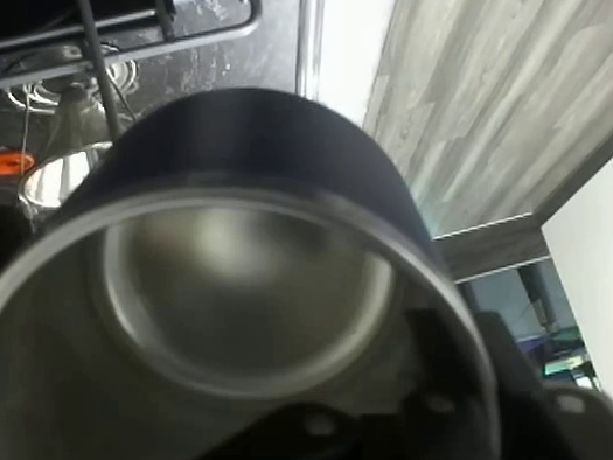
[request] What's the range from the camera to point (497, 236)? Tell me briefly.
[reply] Estimated at 5.38 m.
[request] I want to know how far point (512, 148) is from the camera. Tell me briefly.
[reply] 3.95 m or so.
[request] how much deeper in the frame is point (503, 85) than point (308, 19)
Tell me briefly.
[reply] Close to 2.94 m.
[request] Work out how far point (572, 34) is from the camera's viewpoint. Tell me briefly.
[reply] I'd say 2.92 m.
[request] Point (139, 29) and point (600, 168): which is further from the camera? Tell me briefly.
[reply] Point (600, 168), by depth.
